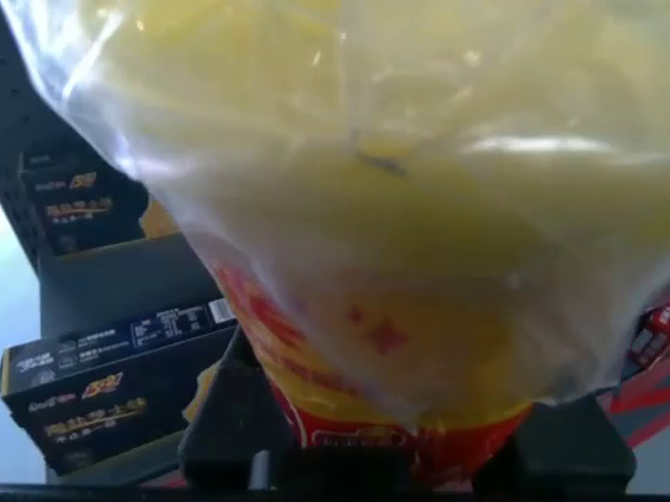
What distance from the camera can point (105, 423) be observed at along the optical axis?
30.4 centimetres

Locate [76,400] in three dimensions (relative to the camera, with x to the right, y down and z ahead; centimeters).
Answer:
(-15.9, 9.3, 28.1)

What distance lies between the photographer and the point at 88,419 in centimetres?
29.6

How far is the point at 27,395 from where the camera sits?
0.863 feet

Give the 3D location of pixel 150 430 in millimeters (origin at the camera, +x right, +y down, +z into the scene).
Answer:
(-132, 129, 327)

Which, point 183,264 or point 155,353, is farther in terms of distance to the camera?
point 183,264

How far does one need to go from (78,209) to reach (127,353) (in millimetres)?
214

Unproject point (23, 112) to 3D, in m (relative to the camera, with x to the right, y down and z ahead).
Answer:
(-0.267, -0.119, 0.394)

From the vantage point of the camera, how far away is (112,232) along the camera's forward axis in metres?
0.460

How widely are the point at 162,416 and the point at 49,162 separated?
0.249m

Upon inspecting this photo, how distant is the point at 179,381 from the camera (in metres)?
0.312

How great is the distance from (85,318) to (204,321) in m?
0.171

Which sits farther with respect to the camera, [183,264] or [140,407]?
[183,264]

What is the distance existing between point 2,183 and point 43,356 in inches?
9.08

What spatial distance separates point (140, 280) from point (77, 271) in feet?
0.201

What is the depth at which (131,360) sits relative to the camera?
28.3 centimetres

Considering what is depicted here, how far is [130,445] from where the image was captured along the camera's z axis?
0.327 metres

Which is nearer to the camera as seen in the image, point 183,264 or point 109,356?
point 109,356

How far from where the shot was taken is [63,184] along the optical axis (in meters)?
0.413

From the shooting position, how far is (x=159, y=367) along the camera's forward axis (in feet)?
0.974

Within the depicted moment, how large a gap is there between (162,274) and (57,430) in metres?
0.189
